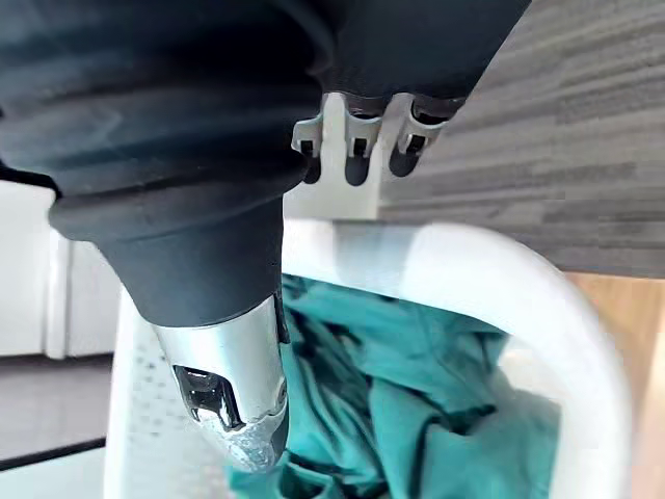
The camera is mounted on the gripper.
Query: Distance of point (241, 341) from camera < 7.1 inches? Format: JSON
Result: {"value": true}
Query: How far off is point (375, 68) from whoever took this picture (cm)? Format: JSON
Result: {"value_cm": 7.8}
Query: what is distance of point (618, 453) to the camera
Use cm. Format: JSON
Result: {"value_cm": 9.4}
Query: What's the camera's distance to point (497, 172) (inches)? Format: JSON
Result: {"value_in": 24.0}
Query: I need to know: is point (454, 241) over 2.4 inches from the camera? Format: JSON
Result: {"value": true}
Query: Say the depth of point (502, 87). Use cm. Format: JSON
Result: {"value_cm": 61.5}
